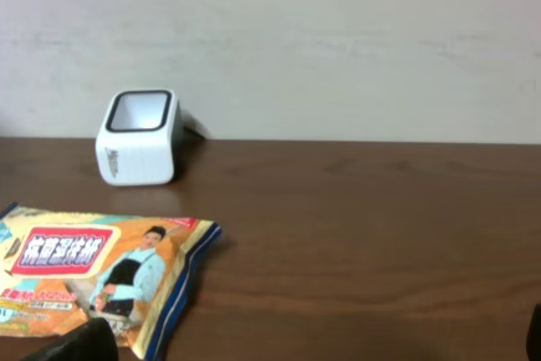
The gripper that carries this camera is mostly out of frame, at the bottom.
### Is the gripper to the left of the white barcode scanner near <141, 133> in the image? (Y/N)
N

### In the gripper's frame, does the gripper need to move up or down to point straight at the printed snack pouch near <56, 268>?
In the gripper frame, pointing straight at the printed snack pouch near <56, 268> requires the gripper to move down.

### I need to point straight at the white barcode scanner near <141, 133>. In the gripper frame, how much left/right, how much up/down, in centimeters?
To line the gripper up with the white barcode scanner near <141, 133> in its own frame, it should move 20.3 cm left and 5.0 cm down.

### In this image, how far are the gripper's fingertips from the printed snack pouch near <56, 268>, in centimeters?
The distance from the fingertips to the printed snack pouch near <56, 268> is 29.1 cm.

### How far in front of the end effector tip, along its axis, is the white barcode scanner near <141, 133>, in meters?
The remaining forward travel before the fingers are even with the white barcode scanner near <141, 133> is 0.385 m.

